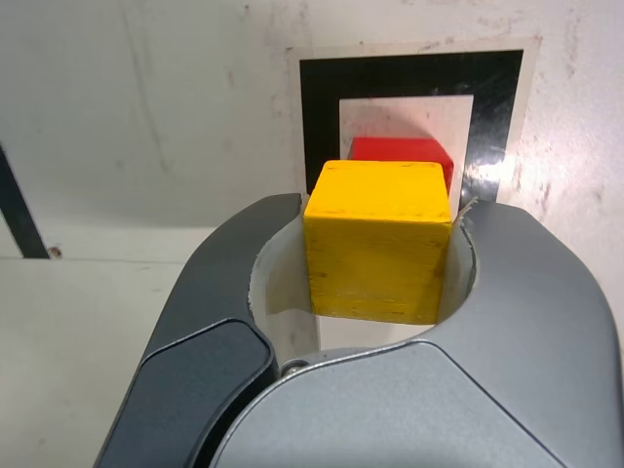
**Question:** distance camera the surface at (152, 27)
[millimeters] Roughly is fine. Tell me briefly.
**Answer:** The surface at (152, 27) sits about 174 millimeters away.

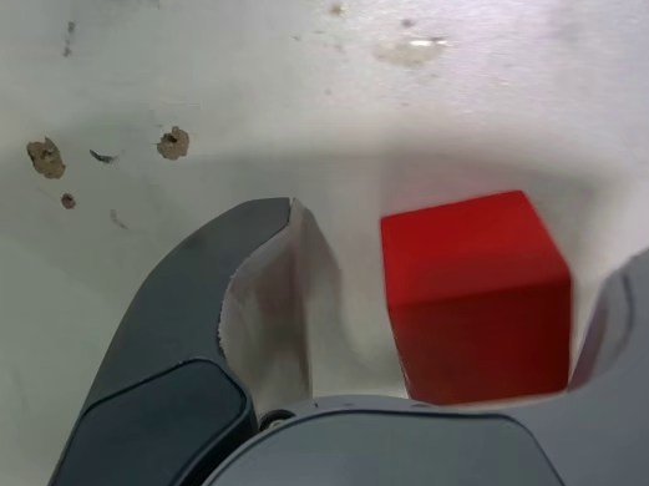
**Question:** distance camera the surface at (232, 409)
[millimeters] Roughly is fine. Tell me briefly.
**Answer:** The surface at (232, 409) sits about 66 millimeters away.

